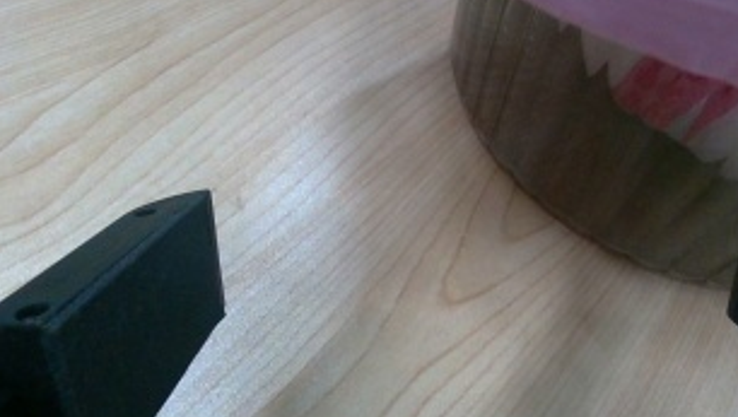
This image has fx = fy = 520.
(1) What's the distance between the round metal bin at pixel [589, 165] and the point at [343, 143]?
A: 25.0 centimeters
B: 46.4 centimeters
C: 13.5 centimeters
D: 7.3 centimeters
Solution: D
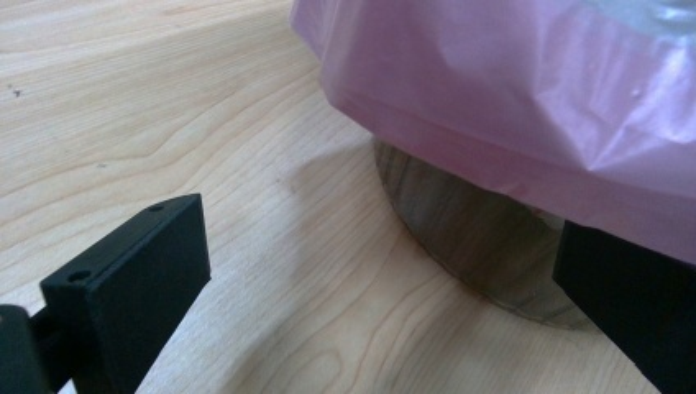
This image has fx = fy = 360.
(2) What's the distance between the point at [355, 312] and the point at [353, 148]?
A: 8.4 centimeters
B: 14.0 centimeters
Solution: A
